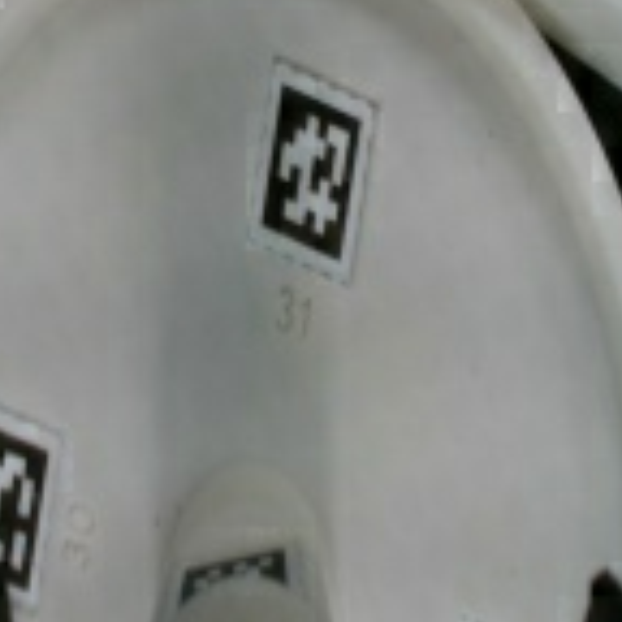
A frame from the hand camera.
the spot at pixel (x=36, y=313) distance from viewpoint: 158 mm
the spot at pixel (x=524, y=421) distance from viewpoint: 170 mm
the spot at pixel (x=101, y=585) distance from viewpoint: 163 mm
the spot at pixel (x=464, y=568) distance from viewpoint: 171 mm
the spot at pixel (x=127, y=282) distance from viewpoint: 160 mm
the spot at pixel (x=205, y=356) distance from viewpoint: 163 mm
